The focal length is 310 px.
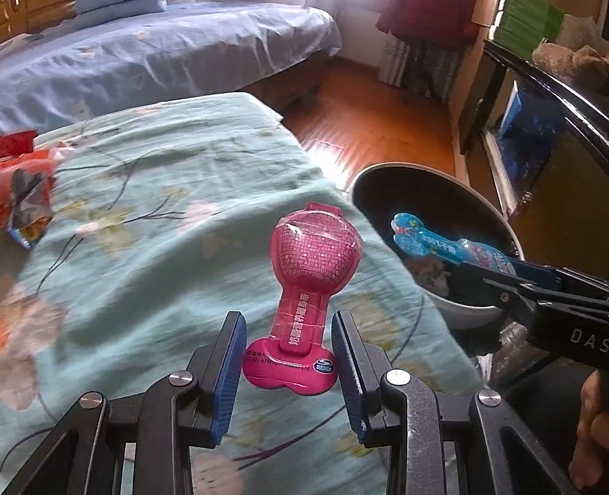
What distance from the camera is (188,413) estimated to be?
6.8 centimetres

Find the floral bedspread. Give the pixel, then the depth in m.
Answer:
[125, 260], 0.178 m

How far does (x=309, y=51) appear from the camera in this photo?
3.933 ft

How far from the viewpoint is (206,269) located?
0.183 metres

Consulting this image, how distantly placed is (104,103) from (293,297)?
538 millimetres

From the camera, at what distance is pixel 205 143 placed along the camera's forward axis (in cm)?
27.5

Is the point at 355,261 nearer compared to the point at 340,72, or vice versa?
the point at 355,261

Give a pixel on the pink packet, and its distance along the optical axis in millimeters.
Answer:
[310, 295], 130 millimeters

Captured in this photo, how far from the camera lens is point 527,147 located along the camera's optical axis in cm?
62.4

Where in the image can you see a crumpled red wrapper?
(14, 189)

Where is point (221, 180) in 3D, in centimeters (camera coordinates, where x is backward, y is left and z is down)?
(-24.5, 6.8, -5.5)

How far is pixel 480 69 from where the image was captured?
3.612 feet

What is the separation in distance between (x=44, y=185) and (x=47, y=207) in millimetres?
18

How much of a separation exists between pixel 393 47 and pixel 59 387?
246.7 cm

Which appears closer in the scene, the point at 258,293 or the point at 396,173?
the point at 258,293

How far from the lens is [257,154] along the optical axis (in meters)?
0.272

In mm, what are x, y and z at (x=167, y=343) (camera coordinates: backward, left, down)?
(-148, 72, 51)

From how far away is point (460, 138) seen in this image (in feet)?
3.999

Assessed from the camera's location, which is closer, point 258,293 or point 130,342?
point 130,342

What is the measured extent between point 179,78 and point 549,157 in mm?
798
